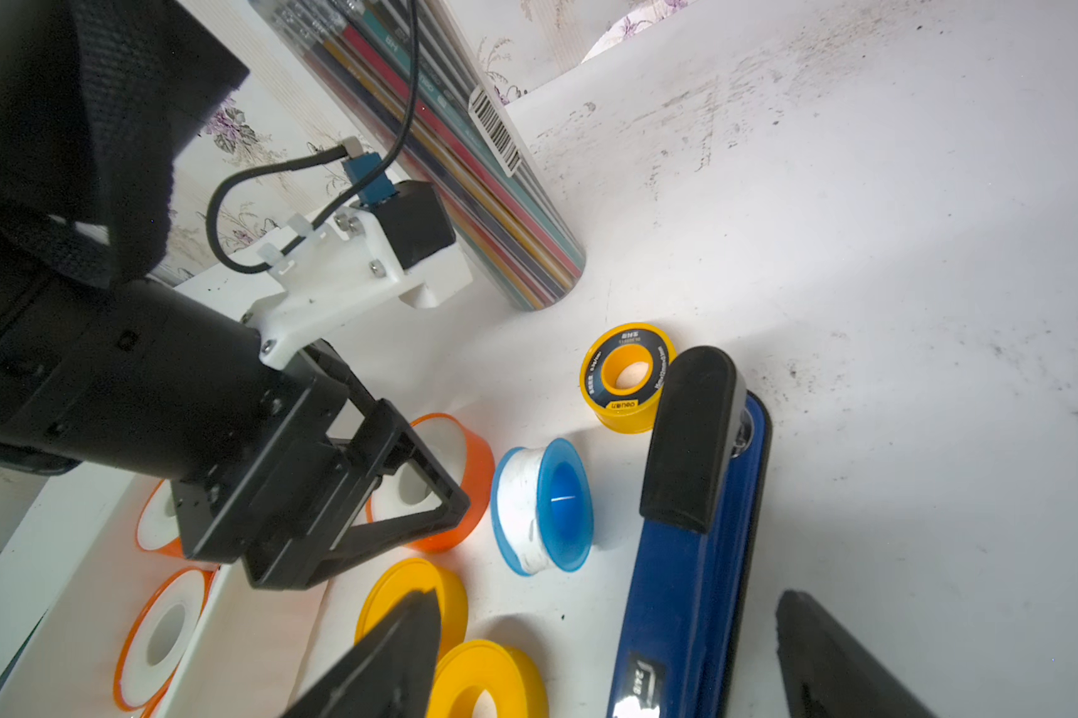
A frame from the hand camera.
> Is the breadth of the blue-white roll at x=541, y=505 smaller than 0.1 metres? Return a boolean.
true
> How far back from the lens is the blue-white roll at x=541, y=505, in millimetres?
170 millimetres
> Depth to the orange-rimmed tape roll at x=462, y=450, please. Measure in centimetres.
23.3 centimetres
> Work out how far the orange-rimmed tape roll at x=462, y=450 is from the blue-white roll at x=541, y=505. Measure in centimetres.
8.3 centimetres
